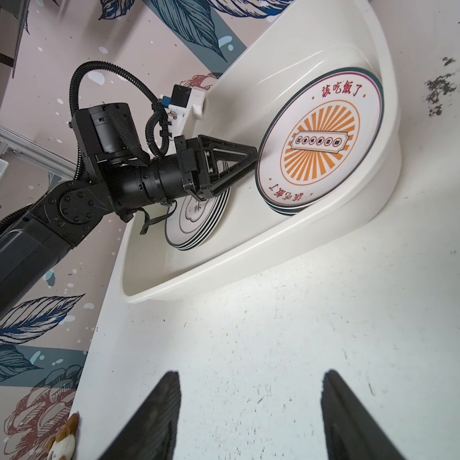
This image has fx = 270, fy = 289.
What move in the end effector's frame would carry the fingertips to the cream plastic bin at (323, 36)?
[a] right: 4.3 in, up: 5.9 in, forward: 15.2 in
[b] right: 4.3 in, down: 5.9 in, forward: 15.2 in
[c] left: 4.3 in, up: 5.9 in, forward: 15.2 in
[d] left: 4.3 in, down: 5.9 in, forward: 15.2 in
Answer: a
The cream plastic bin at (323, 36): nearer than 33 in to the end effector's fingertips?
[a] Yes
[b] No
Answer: a
